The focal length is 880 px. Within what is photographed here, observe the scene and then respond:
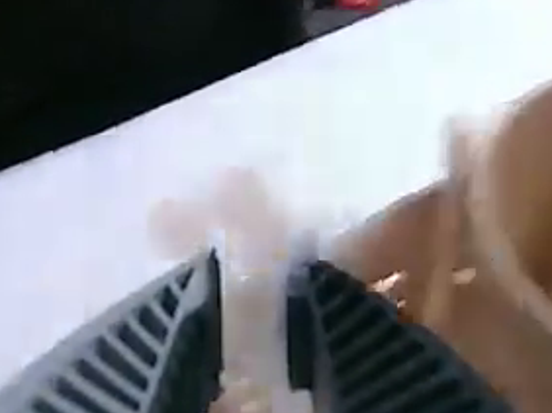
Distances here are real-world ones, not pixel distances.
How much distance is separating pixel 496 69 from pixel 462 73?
0.016 metres

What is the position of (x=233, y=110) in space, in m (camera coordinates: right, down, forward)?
(-0.021, -0.047, 0.436)

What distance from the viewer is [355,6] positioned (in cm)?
145.1

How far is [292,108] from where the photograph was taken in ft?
1.421

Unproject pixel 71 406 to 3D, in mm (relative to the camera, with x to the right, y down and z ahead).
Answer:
(-22, 22, 100)

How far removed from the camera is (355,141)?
418 millimetres

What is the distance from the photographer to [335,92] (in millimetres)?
436

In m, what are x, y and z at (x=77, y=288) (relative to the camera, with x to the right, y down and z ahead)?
(-0.086, 0.035, 0.389)

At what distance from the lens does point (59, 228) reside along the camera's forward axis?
16.02 inches

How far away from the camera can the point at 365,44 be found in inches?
17.80

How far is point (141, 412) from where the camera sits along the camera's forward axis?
0.101 metres

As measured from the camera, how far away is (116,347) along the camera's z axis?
0.360ft

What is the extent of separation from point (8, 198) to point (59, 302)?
64mm

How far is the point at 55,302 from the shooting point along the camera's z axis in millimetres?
387
